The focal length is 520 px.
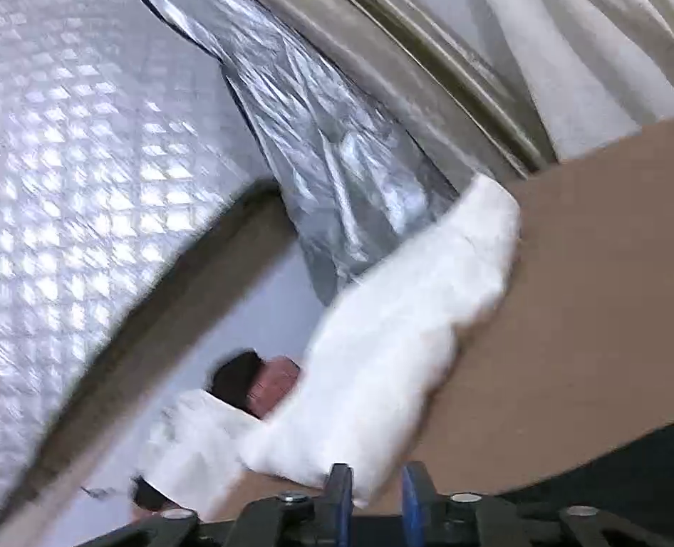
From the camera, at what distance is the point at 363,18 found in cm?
129.0

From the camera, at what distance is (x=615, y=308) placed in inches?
14.93

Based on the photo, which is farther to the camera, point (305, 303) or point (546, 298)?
point (305, 303)

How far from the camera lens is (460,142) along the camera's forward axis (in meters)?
1.277

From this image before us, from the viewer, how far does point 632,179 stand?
1.699 feet

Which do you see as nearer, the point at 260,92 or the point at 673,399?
the point at 673,399

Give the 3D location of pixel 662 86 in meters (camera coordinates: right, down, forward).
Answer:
(0.482, -0.307, 0.678)

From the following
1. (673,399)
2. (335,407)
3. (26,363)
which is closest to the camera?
(673,399)

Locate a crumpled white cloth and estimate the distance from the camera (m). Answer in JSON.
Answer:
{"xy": [400, 326], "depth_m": 0.528}

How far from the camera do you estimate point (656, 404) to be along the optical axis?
275mm

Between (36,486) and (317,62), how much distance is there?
1156 millimetres

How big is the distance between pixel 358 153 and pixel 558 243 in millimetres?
793

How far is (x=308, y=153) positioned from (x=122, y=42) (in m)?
0.546

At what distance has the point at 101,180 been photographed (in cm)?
102.5

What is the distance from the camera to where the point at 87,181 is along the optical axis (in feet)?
3.339

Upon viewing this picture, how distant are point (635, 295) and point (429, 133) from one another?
96.7 cm

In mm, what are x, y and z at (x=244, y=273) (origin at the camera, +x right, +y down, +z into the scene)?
(-210, -2, 1218)

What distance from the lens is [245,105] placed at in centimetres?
126.8
